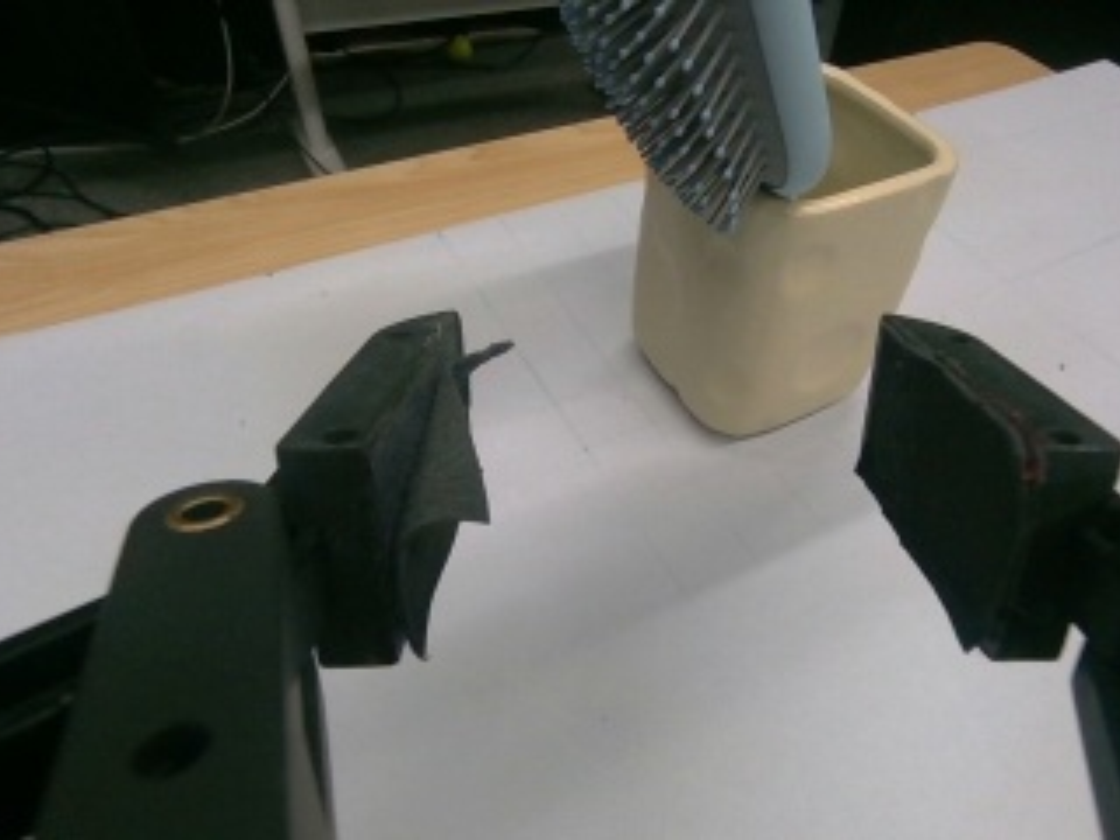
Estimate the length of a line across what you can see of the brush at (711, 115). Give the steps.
True size: about 5.2 cm
Edge pixels: (614, 115), (827, 115)
Size in the image = 827 - 614 = 213 px
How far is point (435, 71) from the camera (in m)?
1.929
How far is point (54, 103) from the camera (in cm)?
142.4
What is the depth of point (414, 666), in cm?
23.1
